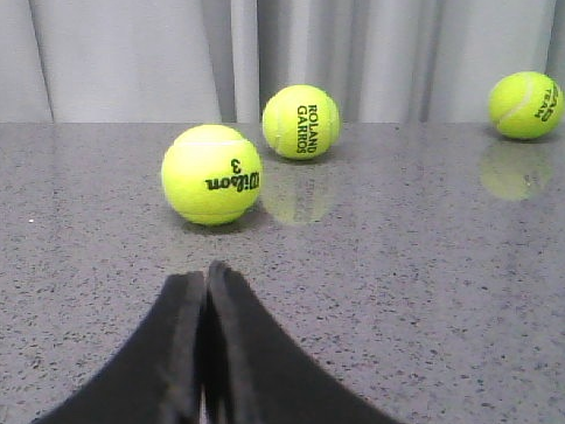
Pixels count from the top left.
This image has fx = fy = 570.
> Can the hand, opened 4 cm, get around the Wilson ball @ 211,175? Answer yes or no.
no
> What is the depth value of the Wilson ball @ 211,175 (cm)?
around 36.1 cm
